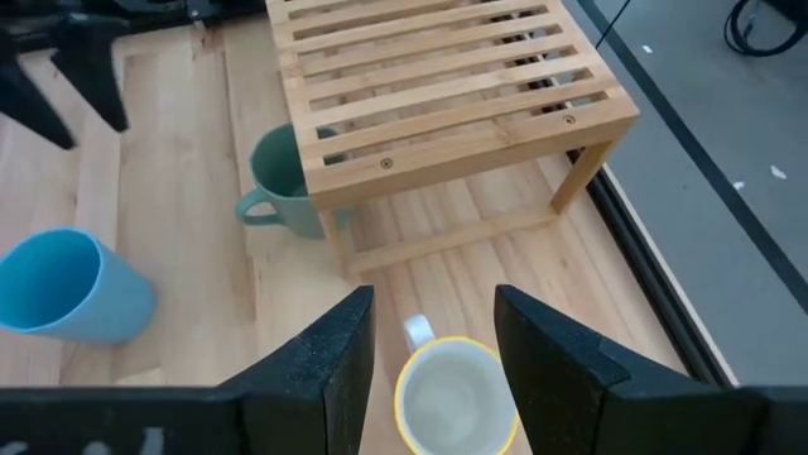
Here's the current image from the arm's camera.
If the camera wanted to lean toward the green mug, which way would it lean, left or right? left
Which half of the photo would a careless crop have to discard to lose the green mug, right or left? left
